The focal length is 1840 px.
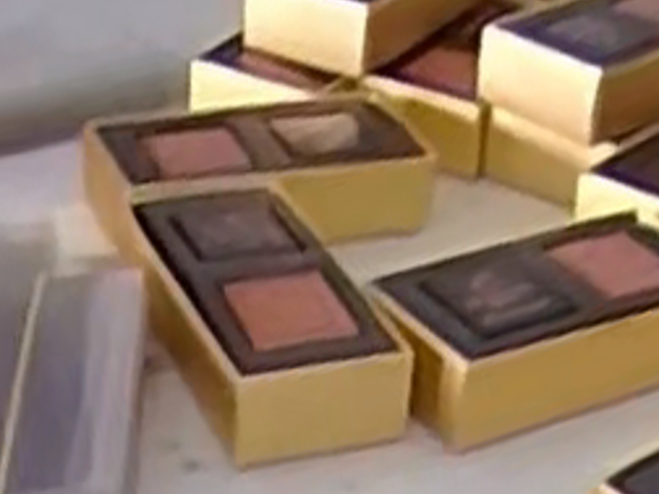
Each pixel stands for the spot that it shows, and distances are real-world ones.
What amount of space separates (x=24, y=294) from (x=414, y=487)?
128 millimetres

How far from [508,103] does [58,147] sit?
0.545 ft

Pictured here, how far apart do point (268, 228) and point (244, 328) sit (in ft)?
0.158

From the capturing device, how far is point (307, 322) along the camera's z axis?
21.67 inches

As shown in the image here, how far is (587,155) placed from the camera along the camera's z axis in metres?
0.647

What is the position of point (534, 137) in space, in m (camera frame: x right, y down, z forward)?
(0.076, -0.041, 0.686)

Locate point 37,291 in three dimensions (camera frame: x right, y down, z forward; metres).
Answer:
(-0.087, 0.013, 0.548)

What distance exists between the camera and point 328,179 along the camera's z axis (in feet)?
2.092

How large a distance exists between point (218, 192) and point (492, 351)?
0.120 metres

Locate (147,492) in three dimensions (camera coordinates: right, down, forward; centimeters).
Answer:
(-4.9, 6.6, 49.7)

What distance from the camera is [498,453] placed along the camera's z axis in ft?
1.798

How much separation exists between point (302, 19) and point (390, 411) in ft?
0.662

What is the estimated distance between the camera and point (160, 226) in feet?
1.890

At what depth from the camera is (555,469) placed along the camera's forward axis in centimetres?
54.8

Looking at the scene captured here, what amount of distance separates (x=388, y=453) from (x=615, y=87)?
173 mm

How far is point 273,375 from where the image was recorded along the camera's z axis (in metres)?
0.524

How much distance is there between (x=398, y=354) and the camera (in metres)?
0.534

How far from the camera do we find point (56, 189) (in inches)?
25.79
